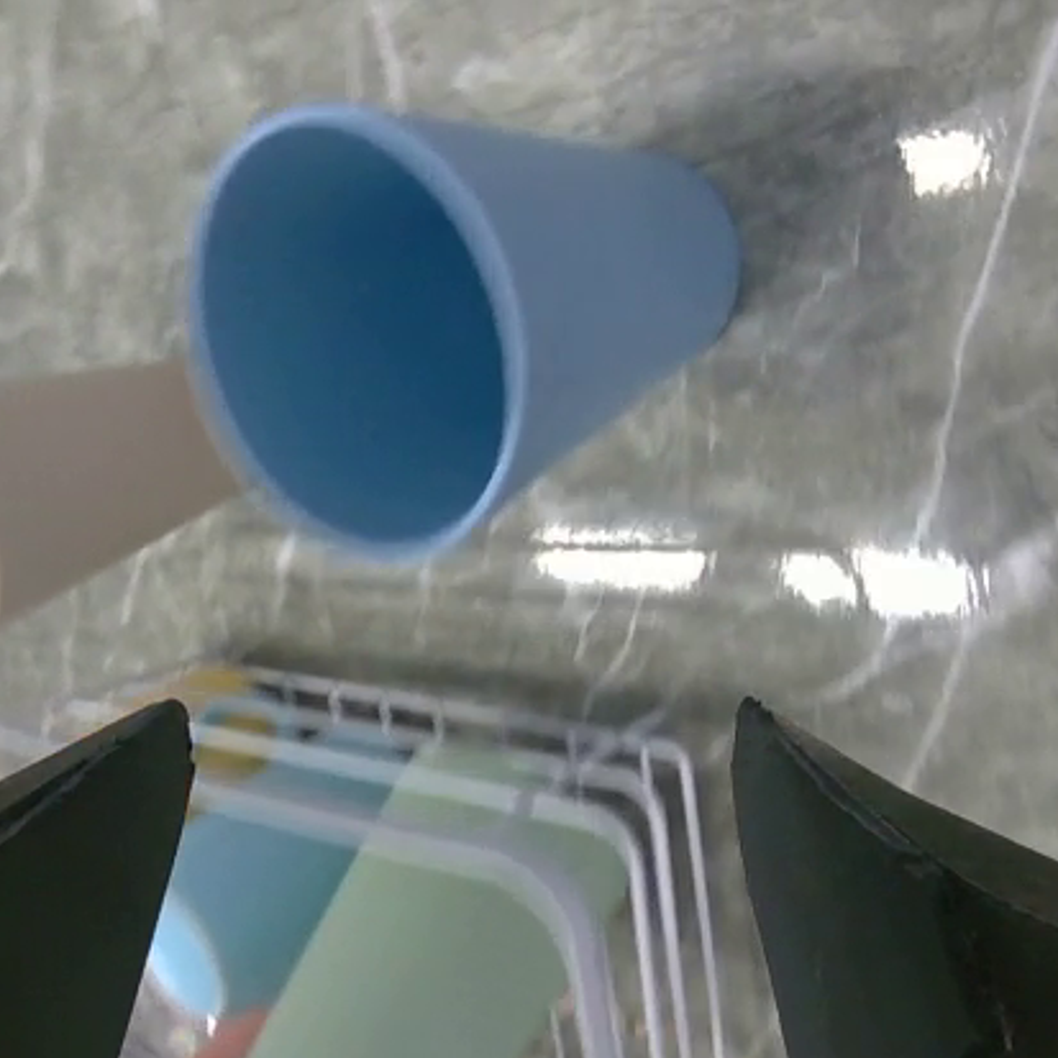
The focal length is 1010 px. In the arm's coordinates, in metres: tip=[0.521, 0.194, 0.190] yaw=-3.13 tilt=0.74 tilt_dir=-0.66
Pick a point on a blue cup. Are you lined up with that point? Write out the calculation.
Blue cup: pixel (434, 301)
Spot straight below the gripper: (846, 452)
Offset right in the picture ≈ -0.096 m
Offset up in the picture ≈ 0.040 m
Picture right, in the arm's axes = (cos(yaw), sin(yaw)) = (cos(-3.13), sin(-3.13)) = (-1.000, -0.012)
Picture up, in the arm's axes = (-sin(yaw), cos(yaw)) = (0.012, -1.000)
Move = offset right · picture right + offset up · picture up = -0.096 · (-1.000, -0.012) + 0.040 · (0.012, -1.000) = (0.096, -0.039) m
New position = tip + move = (0.521, 0.194) + (0.096, -0.039) = (0.617, 0.155) m
Length of the move = √(0.096² + (-0.039)²) = 0.104 m
Lined up (within 0.02 m)? 0.104 ≥ 0.02, so no
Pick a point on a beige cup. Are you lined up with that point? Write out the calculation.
Beige cup: pixel (14, 488)
Spot straight below the gripper: (846, 452)
Offset right in the picture ≈ -0.225 m
Offset up in the picture ≈ -0.021 m
Picture right, in the arm's axes = (cos(yaw), sin(yaw)) = (cos(-3.13), sin(-3.13)) = (-1.000, -0.012)
Picture up, in the arm's axes = (-sin(yaw), cos(yaw)) = (0.012, -1.000)
Move = offset right · picture right + offset up · picture up = -0.225 · (-1.000, -0.012) + (-0.021) · (0.012, -1.000) = (0.225, 0.024) m
New position = tip + move = (0.521, 0.194) + (0.225, 0.024) = (0.746, 0.218) m
Length of the move = √(0.225² + 0.024²) = 0.226 m
Lined up (within 0.02 m)? 0.226 ≥ 0.02, so no
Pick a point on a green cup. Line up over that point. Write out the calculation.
Green cup: pixel (429, 979)
Spot straight below the gripper: (846, 452)
Offset right in the picture ≈ -0.059 m
Offset up in the picture ≈ -0.133 m
Picture right, in the arm's axes = (cos(yaw), sin(yaw)) = (cos(-3.13), sin(-3.13)) = (-1.000, -0.012)
Picture up, in the arm's axes = (-sin(yaw), cos(yaw)) = (0.012, -1.000)
Move = offset right · picture right + offset up · picture up = -0.059 · (-1.000, -0.012) + (-0.133) · (0.012, -1.000) = (0.057, 0.134) m
New position = tip + move = (0.521, 0.194) + (0.057, 0.134) = (0.578, 0.328) m
Length of the move = √(0.057² + 0.134²) = 0.146 m
Already lined up (within 0.02 m)? 0.146 ≥ 0.02, so no
